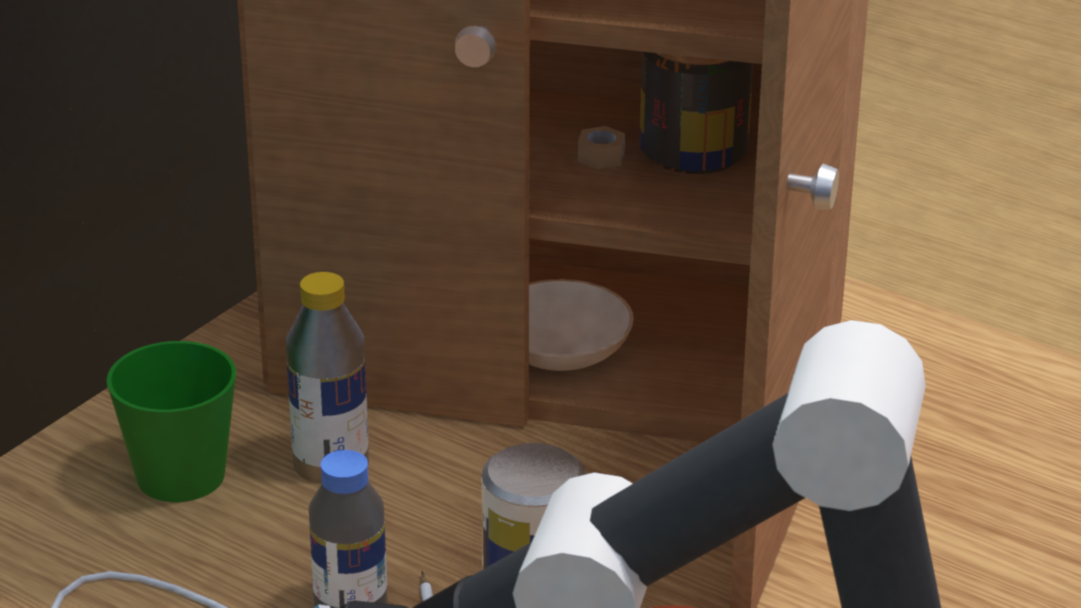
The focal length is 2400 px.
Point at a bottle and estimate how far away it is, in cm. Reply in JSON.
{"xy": [347, 534], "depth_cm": 153.8}
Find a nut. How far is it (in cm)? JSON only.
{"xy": [601, 147], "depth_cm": 174.3}
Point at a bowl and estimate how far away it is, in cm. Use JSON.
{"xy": [574, 323], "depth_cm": 185.2}
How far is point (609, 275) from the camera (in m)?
1.923
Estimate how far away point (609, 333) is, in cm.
183.2
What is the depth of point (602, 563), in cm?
114.6
